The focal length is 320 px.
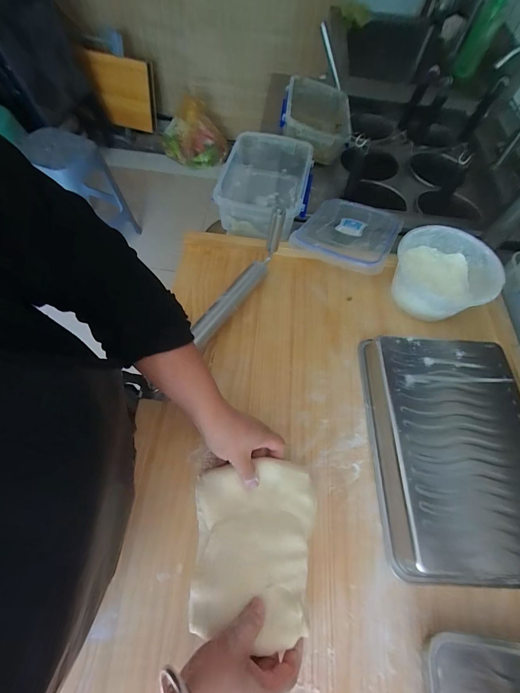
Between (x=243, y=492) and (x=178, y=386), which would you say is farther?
(x=243, y=492)

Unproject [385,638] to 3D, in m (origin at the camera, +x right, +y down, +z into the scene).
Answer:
(0.136, 0.317, 0.358)

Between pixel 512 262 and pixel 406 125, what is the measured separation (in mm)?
637

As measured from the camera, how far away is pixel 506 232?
65.6cm

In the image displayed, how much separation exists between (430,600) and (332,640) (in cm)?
12.2

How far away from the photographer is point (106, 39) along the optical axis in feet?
5.98

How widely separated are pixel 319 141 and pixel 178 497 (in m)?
0.82

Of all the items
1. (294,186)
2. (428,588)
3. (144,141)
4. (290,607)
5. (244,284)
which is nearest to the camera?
(290,607)

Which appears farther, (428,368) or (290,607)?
(428,368)

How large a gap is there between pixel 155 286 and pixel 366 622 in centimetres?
44.1

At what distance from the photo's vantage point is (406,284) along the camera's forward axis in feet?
1.78

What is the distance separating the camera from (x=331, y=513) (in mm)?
413

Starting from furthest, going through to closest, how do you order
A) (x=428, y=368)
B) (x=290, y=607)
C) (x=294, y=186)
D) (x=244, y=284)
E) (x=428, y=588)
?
(x=294, y=186) → (x=244, y=284) → (x=428, y=368) → (x=428, y=588) → (x=290, y=607)

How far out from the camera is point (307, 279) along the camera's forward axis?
1.962ft

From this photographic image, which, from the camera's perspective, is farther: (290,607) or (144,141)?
(144,141)

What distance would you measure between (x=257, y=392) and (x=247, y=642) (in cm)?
28.0

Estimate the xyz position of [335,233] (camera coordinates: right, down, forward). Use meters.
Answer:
(0.151, -0.229, 0.640)

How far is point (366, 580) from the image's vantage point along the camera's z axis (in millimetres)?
384

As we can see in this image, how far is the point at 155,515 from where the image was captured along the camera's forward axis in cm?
40.5

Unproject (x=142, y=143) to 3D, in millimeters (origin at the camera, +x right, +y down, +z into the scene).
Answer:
(-796, -1379, 2116)

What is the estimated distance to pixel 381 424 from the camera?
464mm

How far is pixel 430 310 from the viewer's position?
0.53m

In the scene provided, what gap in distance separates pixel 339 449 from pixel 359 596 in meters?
0.16
